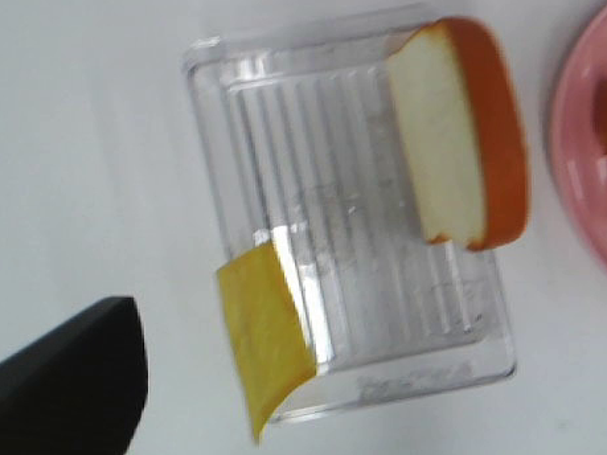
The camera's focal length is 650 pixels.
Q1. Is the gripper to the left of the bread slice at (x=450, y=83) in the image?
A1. yes

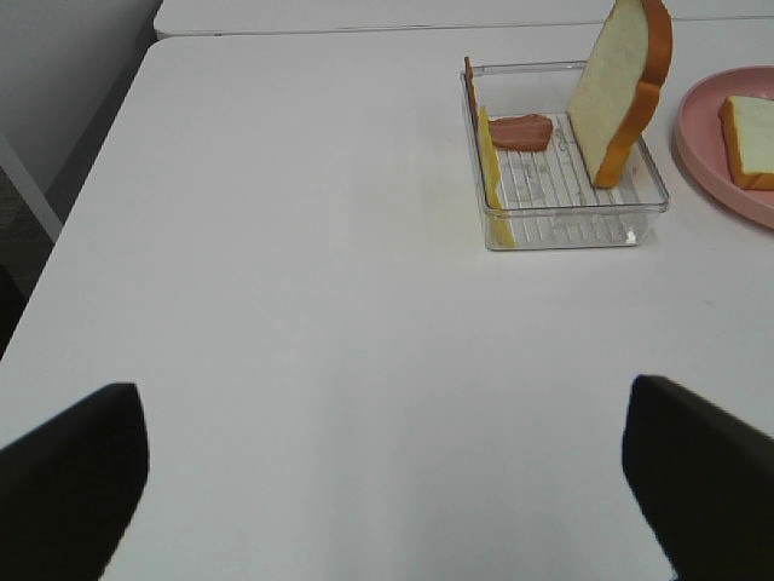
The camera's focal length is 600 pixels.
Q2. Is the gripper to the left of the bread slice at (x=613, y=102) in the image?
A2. yes

